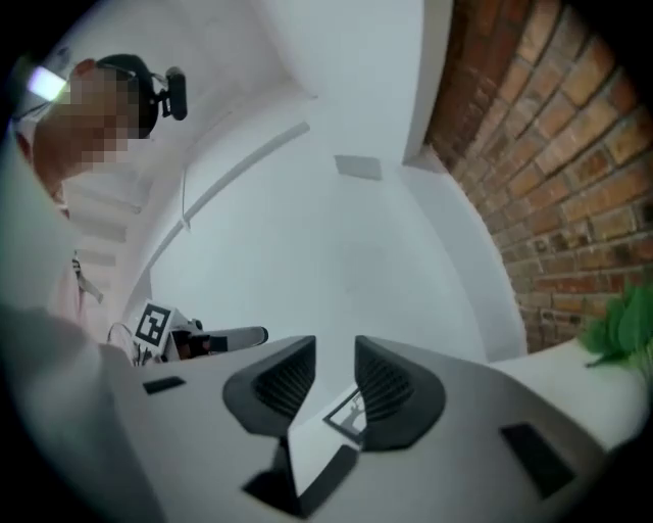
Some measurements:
I'd like the distance from the camera to the point at x=244, y=271. I need it in m. Number only.

0.820

I'd like the distance from the camera to the point at x=422, y=129. I need it in m. Number only.

0.394

I'd like the distance from the camera to the point at x=444, y=135. I need it in m. Number only.

0.393

I'd like the distance from the camera to the point at x=380, y=180. I need it in m. Number only.

0.715

